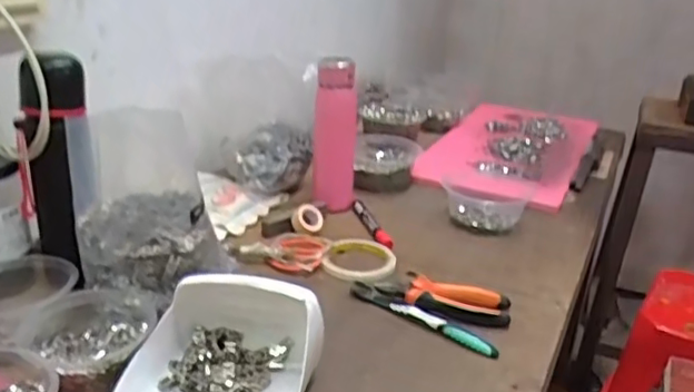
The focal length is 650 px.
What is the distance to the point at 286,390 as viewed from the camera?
0.588 metres

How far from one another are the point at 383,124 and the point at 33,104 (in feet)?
2.441

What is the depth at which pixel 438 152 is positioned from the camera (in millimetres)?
1151

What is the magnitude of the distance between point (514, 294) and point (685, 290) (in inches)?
28.52

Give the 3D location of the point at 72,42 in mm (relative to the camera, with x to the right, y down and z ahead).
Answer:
(-352, -196, 838)

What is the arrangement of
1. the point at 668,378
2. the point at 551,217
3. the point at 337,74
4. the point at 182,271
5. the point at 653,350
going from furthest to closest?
1. the point at 653,350
2. the point at 551,217
3. the point at 337,74
4. the point at 668,378
5. the point at 182,271

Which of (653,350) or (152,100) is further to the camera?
(653,350)

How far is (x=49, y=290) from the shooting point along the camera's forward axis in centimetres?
72.5

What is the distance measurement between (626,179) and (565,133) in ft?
1.087

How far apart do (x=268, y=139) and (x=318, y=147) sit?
0.260ft

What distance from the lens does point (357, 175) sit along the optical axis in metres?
1.054

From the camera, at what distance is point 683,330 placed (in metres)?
1.198

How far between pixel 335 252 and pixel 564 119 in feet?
2.614

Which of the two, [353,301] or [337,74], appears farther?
[337,74]

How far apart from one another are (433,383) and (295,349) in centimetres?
13.7

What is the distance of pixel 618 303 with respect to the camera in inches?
75.25

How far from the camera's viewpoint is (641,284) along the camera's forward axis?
1.988 meters

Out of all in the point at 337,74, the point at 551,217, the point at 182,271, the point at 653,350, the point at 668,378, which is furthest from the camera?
the point at 653,350

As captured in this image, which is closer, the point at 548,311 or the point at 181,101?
the point at 548,311

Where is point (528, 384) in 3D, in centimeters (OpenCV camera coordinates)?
(17.5, 18.1, 62.8)

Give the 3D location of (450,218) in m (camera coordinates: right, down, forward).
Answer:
(0.159, 0.035, 0.999)

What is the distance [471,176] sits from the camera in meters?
1.099

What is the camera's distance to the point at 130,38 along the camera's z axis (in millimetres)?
1013
